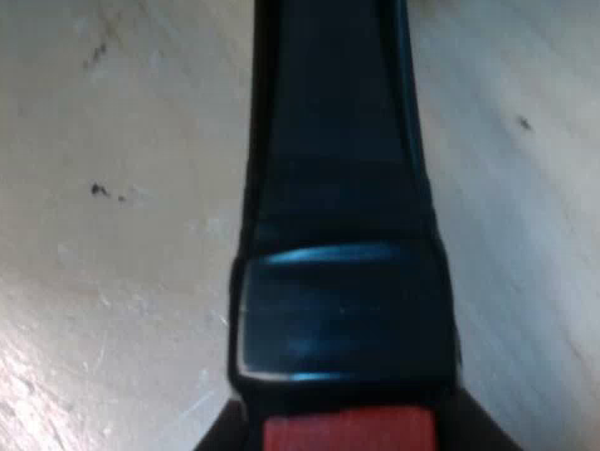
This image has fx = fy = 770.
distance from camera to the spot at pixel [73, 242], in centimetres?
About 18.5 centimetres.
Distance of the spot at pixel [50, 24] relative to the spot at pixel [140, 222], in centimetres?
About 6.2 centimetres.
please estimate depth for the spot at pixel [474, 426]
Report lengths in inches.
About 3.4 inches.
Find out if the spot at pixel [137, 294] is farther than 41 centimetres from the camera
No.
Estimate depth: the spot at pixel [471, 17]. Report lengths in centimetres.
About 20.0 centimetres.
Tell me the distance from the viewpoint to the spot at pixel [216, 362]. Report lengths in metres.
About 0.172 metres.
